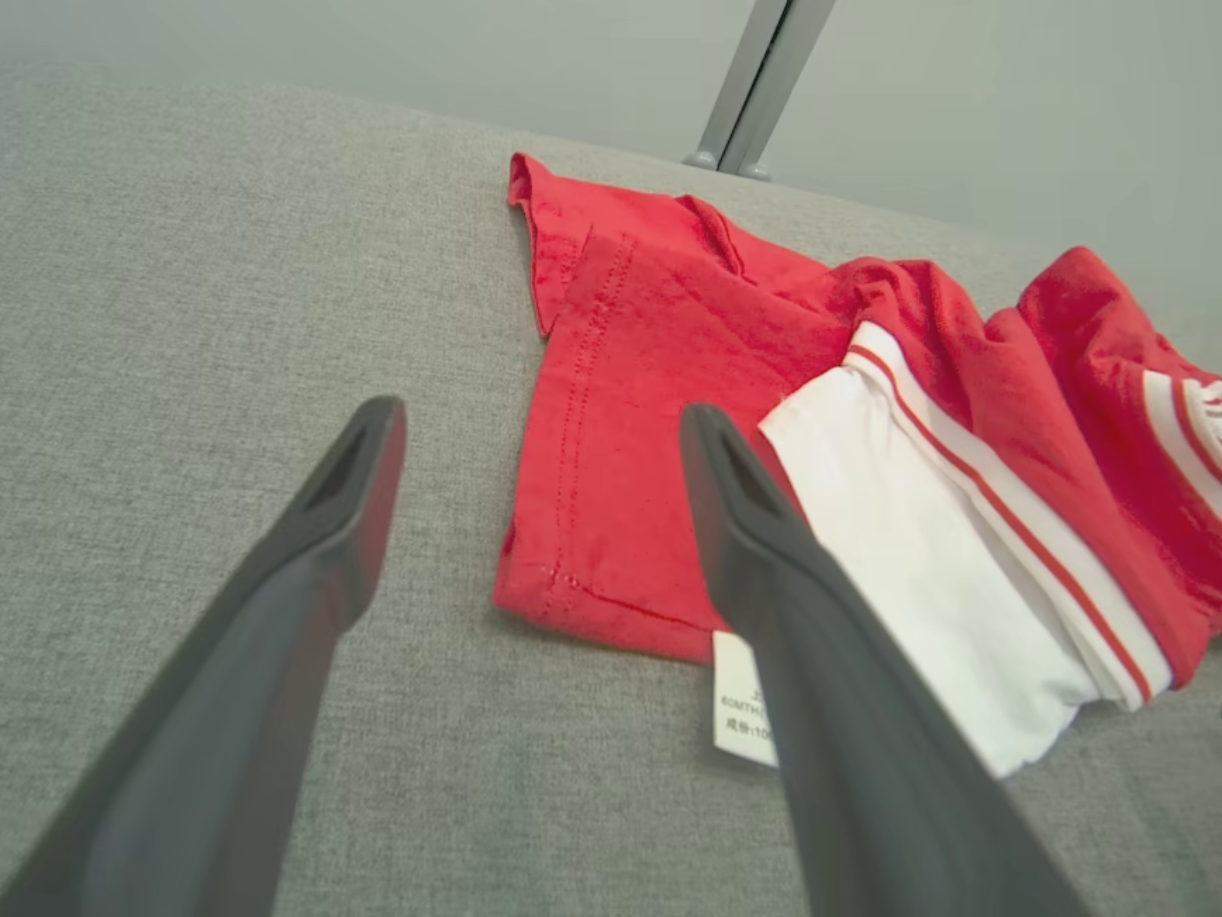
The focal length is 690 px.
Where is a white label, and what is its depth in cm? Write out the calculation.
Location: (742, 728)
Edge pixels: (719, 632), (747, 758)
Size in pixels = sqrt((747 - 719)**2 + (758 - 632)**2) = 129 px
True size ~ 3.0 cm
Distance from the camera = focal length * true size / size in pixels = 690 * 3.0 / 129 = 16.0 cm
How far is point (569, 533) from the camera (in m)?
0.19
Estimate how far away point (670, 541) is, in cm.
19.7
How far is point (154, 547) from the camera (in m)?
0.17
